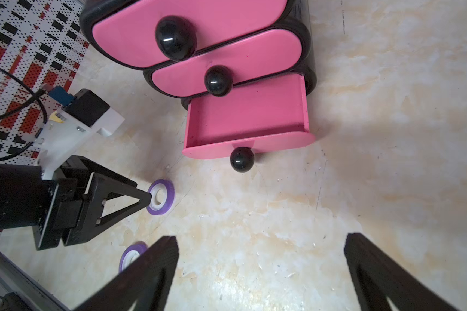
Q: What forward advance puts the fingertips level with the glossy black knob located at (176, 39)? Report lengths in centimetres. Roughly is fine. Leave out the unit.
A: 10
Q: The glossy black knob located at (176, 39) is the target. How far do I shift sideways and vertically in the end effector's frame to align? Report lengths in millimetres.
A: left: 66, up: 93
